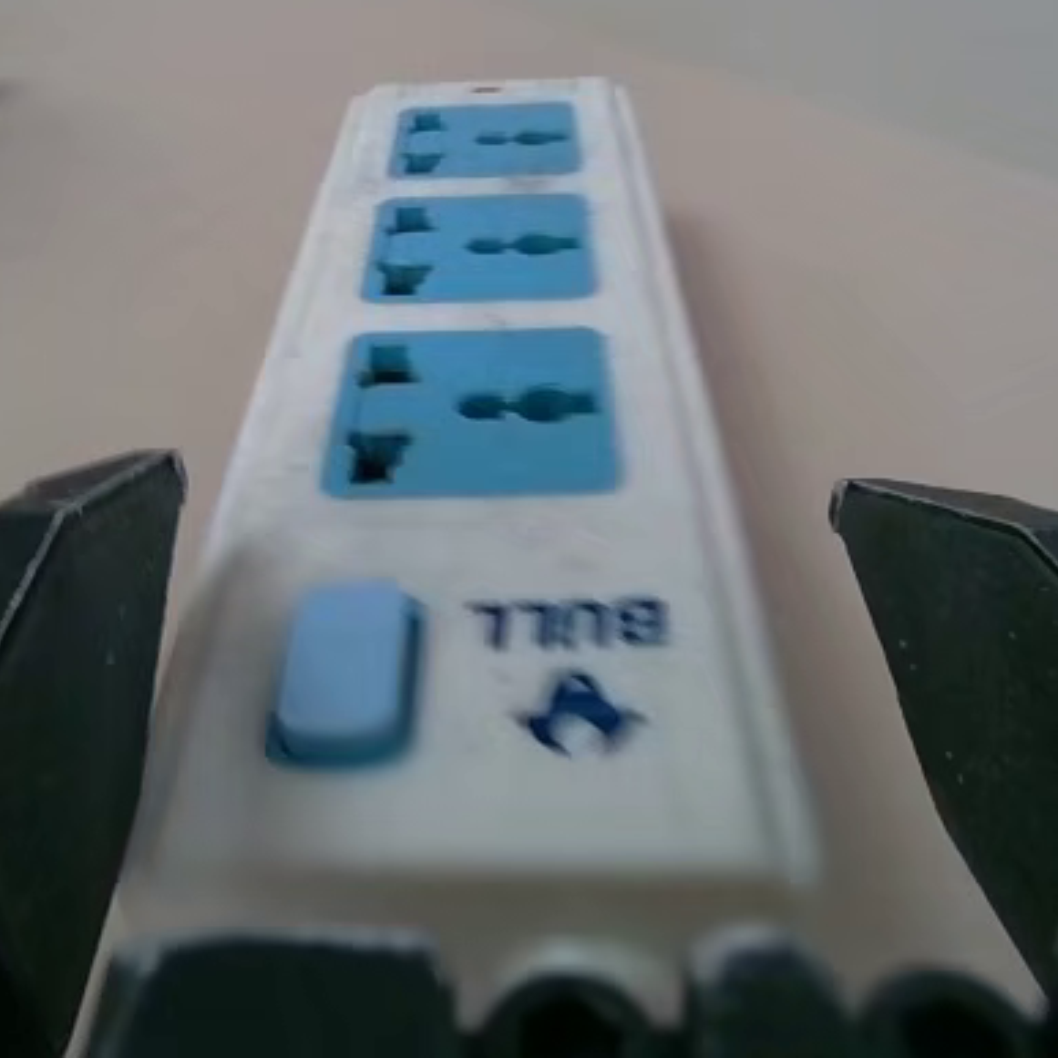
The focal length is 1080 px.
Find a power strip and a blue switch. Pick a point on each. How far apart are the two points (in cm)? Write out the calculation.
Power strip: pixel (474, 703), depth ≈ 9.5 cm
Blue switch: pixel (345, 695), depth ≈ 9.1 cm
Difference across the image ≈ 1.1 cm
Depth difference = 9.5 - 9.1 = 0.4 cm
Distance = sqrt(difference across the image^2 + depth difference^2) = sqrt(1.1^2 + 0.4^2) = 1.2 cm
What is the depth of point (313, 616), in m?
0.10
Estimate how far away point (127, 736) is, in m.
0.09
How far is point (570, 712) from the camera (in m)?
0.10
